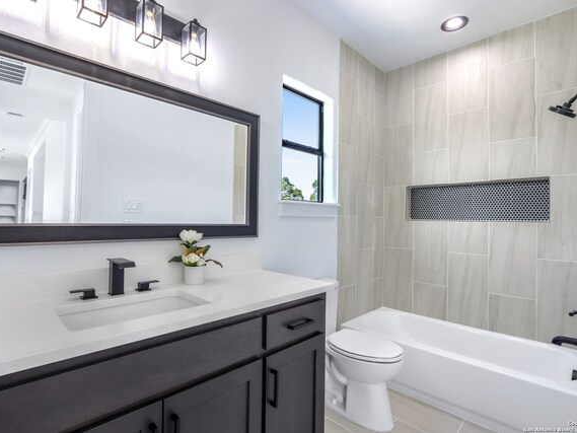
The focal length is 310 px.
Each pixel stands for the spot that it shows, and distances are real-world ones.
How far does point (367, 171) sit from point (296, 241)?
1.13 metres

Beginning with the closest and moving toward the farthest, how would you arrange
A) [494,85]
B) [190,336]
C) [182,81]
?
[190,336] → [182,81] → [494,85]

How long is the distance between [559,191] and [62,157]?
2.90 meters

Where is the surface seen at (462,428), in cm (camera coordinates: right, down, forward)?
(103, 126, 184)

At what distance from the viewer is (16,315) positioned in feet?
3.11

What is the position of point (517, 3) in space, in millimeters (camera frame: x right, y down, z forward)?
(1542, -1434, 2097)

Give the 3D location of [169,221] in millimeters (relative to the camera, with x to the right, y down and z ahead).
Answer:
(-568, 24, 1476)

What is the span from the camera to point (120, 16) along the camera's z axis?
128 cm

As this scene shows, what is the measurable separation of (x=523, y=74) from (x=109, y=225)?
9.53 feet

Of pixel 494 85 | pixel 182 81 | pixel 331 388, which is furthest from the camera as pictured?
pixel 494 85

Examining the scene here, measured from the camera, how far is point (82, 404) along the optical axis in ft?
2.40

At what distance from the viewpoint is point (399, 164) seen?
298 cm

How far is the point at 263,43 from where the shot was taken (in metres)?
1.91

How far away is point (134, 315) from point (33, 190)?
1.94ft

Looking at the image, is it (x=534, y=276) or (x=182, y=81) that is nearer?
(x=182, y=81)

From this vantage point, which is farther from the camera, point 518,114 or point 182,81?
point 518,114

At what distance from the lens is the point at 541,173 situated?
7.31 feet

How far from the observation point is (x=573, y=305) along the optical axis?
6.81 feet

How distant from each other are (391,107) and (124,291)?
2.81m

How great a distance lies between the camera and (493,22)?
231cm

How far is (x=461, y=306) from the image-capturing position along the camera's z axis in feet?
8.46

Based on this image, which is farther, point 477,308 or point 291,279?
point 477,308

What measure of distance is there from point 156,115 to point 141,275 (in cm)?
74
